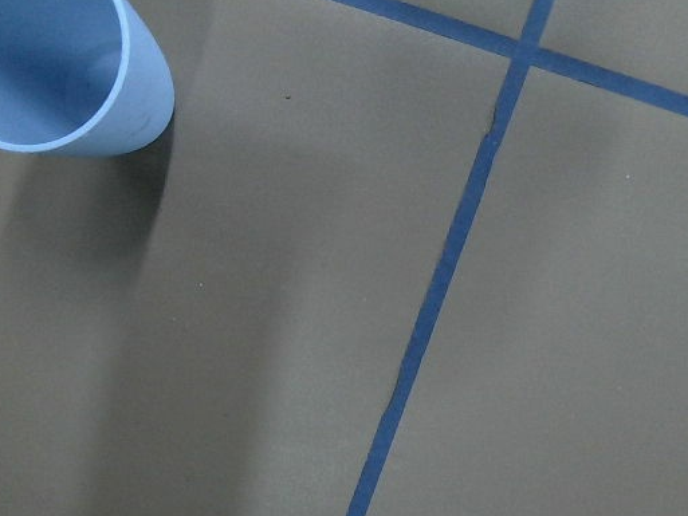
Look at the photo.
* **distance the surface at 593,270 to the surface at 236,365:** 198 mm
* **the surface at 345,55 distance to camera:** 328 mm
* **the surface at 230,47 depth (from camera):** 329 mm
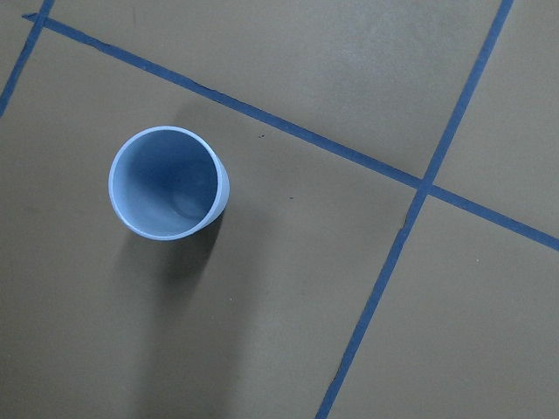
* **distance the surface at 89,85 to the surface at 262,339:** 292 mm
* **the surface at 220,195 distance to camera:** 288 mm
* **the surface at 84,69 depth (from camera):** 386 mm
